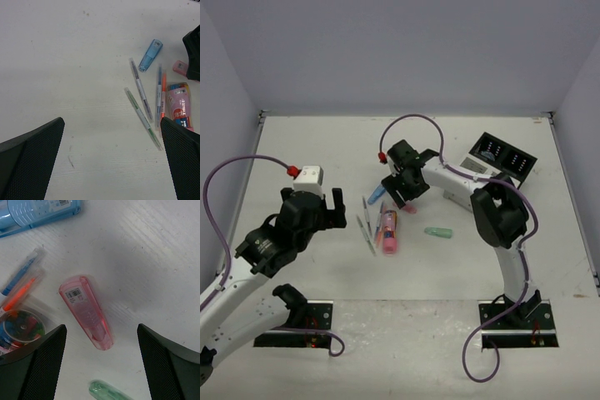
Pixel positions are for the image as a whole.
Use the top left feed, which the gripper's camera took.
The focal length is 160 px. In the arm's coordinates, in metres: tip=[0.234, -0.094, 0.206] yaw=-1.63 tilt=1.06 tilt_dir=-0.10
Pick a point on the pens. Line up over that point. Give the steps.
Pens: pixel (141, 88)
Spot straight below the gripper: (107, 133)
Error right in the picture ≈ 0.073 m
Error up in the picture ≈ 0.098 m
Picture right, in the arm's axes = (cos(yaw), sin(yaw)) = (cos(-1.63), sin(-1.63)) = (-0.059, -0.998)
Picture up, in the arm's axes = (-sin(yaw), cos(yaw)) = (0.998, -0.059)
Move = error right × picture right + error up × picture up = 0.073 × (-0.059, -0.998) + 0.098 × (0.998, -0.059) = (0.093, -0.079) m
Target = tip + move = (0.234, -0.094) + (0.093, -0.079) = (0.327, -0.173) m
Length of the move = √(0.093² + (-0.079)²) = 0.122 m
Lined up already (within 0.02 m)? 0.122 ≥ 0.02, so no
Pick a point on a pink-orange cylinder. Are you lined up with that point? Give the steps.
Pink-orange cylinder: pixel (179, 106)
Spot straight below the gripper: (107, 133)
Error right in the picture ≈ 0.143 m
Error up in the picture ≈ 0.053 m
Picture right, in the arm's axes = (cos(yaw), sin(yaw)) = (cos(-1.63), sin(-1.63)) = (-0.059, -0.998)
Picture up, in the arm's axes = (-sin(yaw), cos(yaw)) = (0.998, -0.059)
Move = error right × picture right + error up × picture up = 0.143 × (-0.059, -0.998) + 0.053 × (0.998, -0.059) = (0.044, -0.146) m
Target = tip + move = (0.234, -0.094) + (0.044, -0.146) = (0.278, -0.240) m
Length of the move = √(0.044² + (-0.146)²) = 0.152 m
Lined up (within 0.02 m)? 0.152 ≥ 0.02, so no
